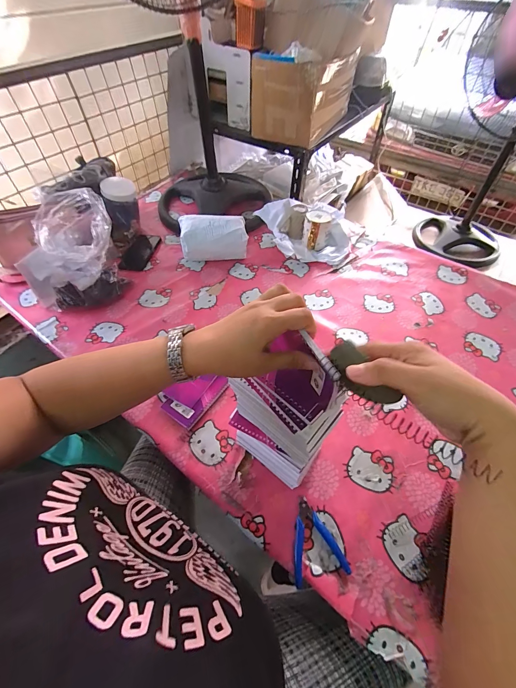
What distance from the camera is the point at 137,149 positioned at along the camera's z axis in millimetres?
1085

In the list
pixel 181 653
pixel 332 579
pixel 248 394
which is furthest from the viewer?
pixel 332 579

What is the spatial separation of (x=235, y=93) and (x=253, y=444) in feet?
3.75

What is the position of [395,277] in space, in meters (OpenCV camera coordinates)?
(0.395, -0.192, 0.865)

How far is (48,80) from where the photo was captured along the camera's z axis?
0.80m

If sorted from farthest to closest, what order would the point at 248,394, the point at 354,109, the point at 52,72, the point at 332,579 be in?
1. the point at 354,109
2. the point at 52,72
3. the point at 332,579
4. the point at 248,394

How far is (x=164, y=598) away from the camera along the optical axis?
22.0 cm

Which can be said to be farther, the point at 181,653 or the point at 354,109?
the point at 354,109

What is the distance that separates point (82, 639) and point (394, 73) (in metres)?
1.96

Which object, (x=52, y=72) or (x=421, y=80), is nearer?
(x=52, y=72)

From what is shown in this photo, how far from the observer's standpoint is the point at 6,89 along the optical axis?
2.411 ft

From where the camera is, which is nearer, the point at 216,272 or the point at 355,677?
the point at 355,677

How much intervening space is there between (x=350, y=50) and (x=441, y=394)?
1.18 metres

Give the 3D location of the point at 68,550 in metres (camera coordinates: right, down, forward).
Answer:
(-0.136, 0.149, 0.220)

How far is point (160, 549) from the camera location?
263mm

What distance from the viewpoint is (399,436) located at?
0.59 metres

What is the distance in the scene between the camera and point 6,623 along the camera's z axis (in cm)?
16.4

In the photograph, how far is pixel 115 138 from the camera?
999 mm

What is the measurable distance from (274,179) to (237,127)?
0.870ft

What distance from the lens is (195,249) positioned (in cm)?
85.9

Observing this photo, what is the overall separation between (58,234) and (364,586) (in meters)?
0.93

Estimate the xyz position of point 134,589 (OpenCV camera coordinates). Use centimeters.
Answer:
(-8.9, 17.8, 22.1)

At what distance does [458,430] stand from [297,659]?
0.41 m
